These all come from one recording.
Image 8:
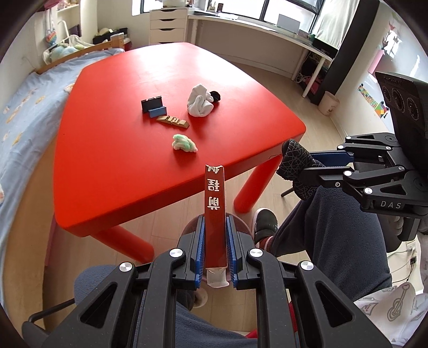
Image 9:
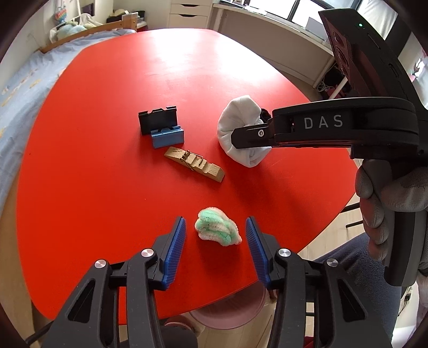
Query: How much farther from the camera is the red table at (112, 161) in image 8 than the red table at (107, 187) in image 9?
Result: 8.3 cm.
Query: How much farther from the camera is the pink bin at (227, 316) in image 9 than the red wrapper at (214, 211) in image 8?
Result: 22.9 cm.
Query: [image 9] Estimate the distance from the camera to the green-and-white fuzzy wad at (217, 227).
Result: About 11.2 cm.
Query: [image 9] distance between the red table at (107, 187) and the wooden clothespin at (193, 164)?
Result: About 8.4 cm.
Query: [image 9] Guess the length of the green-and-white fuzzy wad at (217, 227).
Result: About 3.3 cm.
